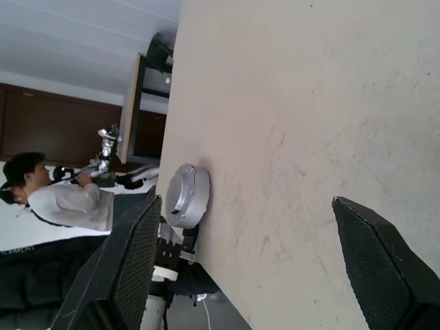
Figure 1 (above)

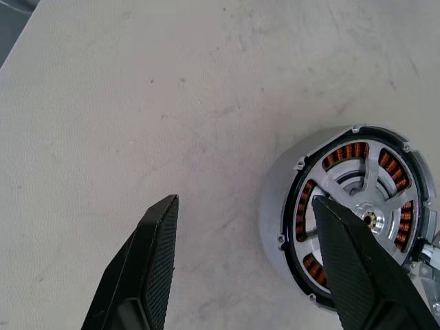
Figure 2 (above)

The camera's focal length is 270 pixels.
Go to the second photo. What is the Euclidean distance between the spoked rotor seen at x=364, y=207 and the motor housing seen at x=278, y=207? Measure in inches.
1.7
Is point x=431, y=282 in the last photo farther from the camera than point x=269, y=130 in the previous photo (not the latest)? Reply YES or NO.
NO
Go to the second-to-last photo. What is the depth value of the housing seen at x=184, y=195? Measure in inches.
14.3
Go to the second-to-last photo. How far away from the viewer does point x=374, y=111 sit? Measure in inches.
5.9
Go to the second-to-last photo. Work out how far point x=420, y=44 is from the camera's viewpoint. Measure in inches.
5.1
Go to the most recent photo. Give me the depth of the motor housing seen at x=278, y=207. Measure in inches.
4.6
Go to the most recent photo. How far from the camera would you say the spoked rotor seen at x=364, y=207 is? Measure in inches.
4.9
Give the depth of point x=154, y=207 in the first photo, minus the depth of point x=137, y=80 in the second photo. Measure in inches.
-0.8
